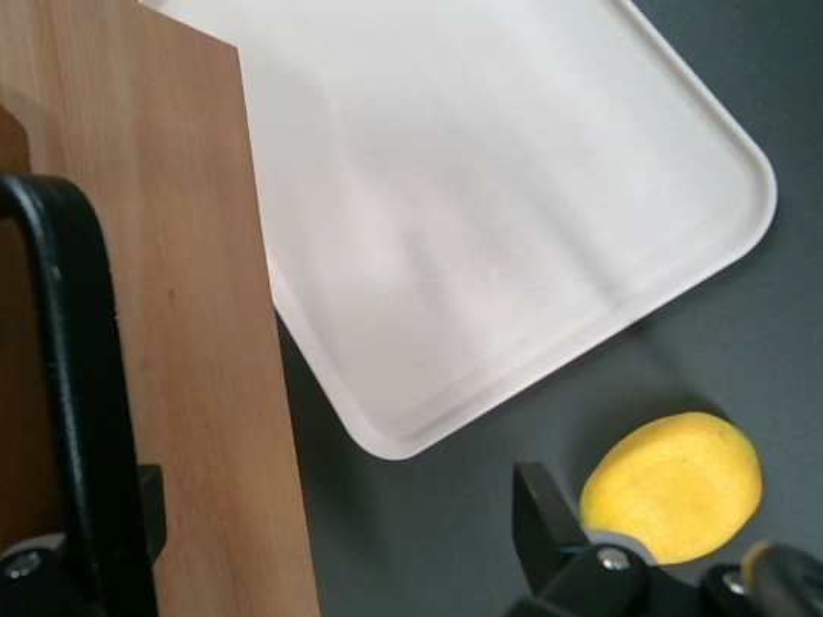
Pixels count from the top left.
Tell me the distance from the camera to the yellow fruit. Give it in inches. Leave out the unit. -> 10.2
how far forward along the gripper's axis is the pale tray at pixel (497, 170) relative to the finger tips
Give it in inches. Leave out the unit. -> 7.2
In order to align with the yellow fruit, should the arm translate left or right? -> right
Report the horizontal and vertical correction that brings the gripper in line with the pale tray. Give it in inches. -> right 3.1, up 3.4
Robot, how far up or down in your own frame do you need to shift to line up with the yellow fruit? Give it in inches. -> down 2.2
